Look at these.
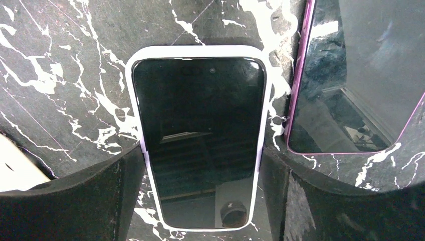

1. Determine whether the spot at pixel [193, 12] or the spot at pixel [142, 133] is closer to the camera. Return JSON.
{"result": "spot at pixel [193, 12]"}
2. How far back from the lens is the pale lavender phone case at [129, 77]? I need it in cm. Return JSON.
{"result_cm": 11.4}
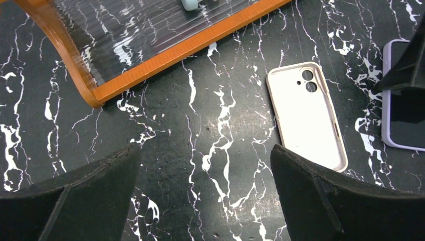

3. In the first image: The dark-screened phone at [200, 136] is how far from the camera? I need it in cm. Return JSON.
{"result_cm": 13.3}
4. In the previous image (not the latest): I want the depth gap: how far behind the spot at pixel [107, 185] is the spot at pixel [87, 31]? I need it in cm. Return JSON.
{"result_cm": 2.1}
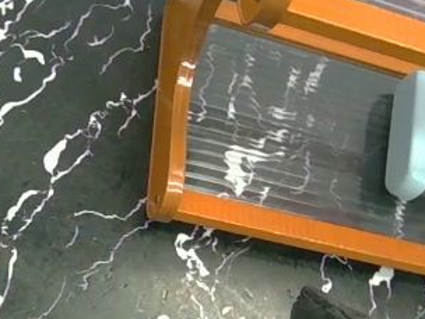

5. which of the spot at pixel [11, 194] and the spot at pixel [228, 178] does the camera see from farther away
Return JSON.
{"result": "spot at pixel [228, 178]"}
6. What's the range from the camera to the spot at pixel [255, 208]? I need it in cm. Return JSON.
{"result_cm": 39.2}
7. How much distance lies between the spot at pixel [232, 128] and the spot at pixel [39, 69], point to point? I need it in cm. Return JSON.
{"result_cm": 14.1}
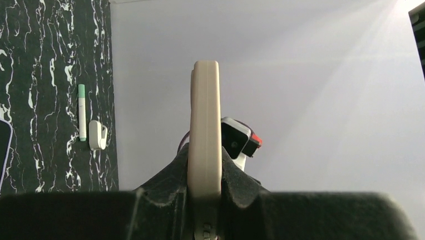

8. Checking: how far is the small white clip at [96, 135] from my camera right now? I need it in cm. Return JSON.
{"result_cm": 53.9}
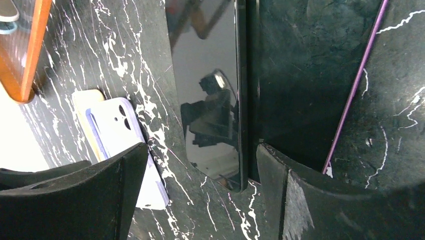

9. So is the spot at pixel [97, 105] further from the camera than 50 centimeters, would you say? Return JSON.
{"result": false}
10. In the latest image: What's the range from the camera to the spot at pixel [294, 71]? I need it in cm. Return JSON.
{"result_cm": 12.0}
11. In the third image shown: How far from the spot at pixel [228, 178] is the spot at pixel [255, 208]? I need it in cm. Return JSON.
{"result_cm": 3.7}
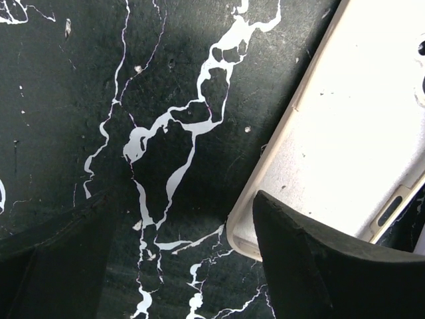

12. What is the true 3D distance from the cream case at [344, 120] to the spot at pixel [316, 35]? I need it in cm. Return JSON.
{"result_cm": 4.2}
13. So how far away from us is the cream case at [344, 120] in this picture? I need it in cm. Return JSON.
{"result_cm": 14.4}
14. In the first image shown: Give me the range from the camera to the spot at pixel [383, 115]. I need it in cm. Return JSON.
{"result_cm": 12.8}
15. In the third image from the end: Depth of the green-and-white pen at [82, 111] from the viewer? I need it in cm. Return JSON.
{"result_cm": 50.8}
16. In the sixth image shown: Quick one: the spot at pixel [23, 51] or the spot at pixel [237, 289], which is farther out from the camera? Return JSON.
{"result": "spot at pixel [237, 289]"}
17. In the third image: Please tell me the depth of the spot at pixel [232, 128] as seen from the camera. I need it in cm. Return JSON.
{"result_cm": 44.4}
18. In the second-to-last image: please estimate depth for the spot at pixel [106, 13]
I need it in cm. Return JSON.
{"result_cm": 21.1}
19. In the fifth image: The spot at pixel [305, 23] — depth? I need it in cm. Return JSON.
{"result_cm": 10.8}
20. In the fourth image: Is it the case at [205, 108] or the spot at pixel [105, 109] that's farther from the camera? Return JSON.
{"result": "spot at pixel [105, 109]"}
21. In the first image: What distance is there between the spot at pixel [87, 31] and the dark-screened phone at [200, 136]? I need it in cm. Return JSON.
{"result_cm": 8.2}
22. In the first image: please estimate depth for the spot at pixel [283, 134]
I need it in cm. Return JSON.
{"result_cm": 14.5}
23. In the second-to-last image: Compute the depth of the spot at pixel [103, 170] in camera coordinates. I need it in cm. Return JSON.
{"result_cm": 9.2}
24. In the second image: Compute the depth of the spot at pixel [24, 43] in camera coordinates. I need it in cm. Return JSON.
{"result_cm": 30.5}
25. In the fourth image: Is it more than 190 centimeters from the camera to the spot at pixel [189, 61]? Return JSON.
{"result": false}
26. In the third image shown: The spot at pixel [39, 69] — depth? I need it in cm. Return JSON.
{"result_cm": 40.6}
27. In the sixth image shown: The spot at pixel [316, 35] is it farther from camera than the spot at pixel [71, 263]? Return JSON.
{"result": true}
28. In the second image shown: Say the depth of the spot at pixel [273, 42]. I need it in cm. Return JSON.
{"result_cm": 30.9}
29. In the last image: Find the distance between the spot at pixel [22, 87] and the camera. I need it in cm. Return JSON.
{"result_cm": 13.6}
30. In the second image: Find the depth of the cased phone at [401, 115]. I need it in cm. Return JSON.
{"result_cm": 28.2}
